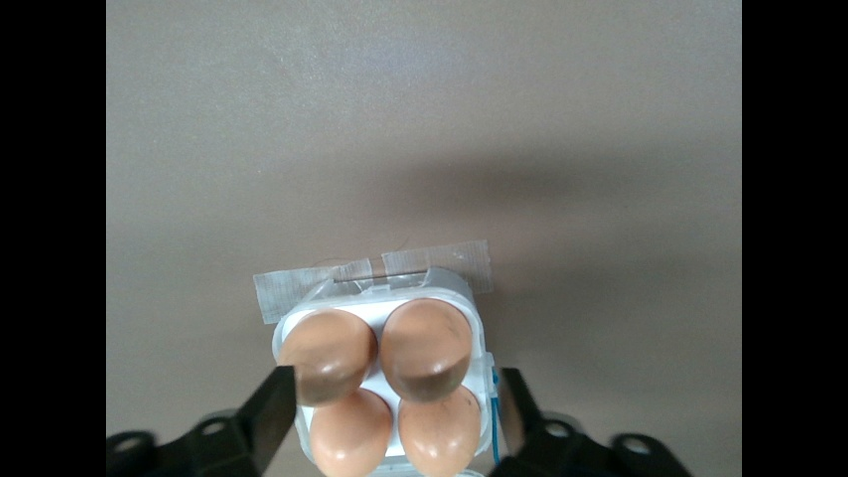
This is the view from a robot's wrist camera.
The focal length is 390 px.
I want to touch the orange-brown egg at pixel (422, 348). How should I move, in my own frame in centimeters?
right 0.9 cm, up 1.8 cm, back 1.0 cm

